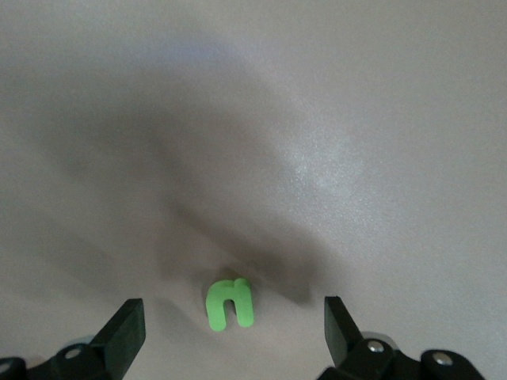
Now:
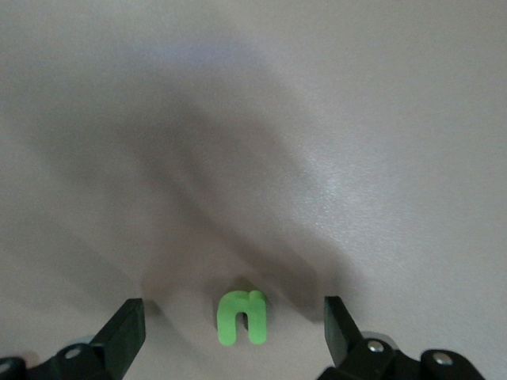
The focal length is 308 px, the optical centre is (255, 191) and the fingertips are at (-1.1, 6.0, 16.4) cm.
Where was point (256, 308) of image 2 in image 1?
[241, 294]
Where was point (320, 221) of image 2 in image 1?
[297, 210]
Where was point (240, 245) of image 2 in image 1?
[224, 235]
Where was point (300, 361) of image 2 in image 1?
[289, 338]
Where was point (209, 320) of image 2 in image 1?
[200, 309]
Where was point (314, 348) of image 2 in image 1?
[300, 325]
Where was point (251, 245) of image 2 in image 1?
[233, 235]
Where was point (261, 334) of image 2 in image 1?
[248, 318]
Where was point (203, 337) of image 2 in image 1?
[195, 324]
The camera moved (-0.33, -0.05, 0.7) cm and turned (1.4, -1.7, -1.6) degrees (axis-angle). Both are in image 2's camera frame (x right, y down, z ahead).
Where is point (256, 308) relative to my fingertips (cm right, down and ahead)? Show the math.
Same point in image 1: (241, 294)
Lens distortion: small
Corrected for the turn = (241, 294) rotated by (-1.4, 1.7, 1.6) degrees = (247, 302)
Disparity in x = 247 - 256 = -9 px, too small to triangulate
Estimated depth ~ 14.3 cm
Right of the camera = (x - centre x) * depth / focal length = (256 - 255) * 14.3 / 308 = 0.0 cm
Down from the camera = (y - centre y) * depth / focal length = (308 - 191) * 14.3 / 308 = 5.4 cm
From the fingertips = (right, down, depth) - fingertips = (0.0, 5.4, 14.3) - (-1.1, 6.0, 16.4) = (1.1, -0.6, -2.1) cm
Between the fingers? yes
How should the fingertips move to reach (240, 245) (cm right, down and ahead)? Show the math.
Same point in image 1: (224, 235)
Lens distortion: small
Corrected for the turn = (224, 235) rotated by (-1.4, 1.7, 1.6) degrees = (232, 242)
Disparity in x = 232 - 240 = -8 px, too small to triangulate
Estimated depth ~ 14.6 cm
Right of the camera = (x - centre x) * depth / focal length = (240 - 255) * 14.6 / 308 = -0.7 cm
Down from the camera = (y - centre y) * depth / focal length = (245 - 191) * 14.6 / 308 = 2.6 cm
From the fingertips = (right, down, depth) - fingertips = (-0.7, 2.6, 14.6) - (-1.1, 6.0, 16.4) = (0.4, -3.4, -1.8) cm
Between the fingers? no
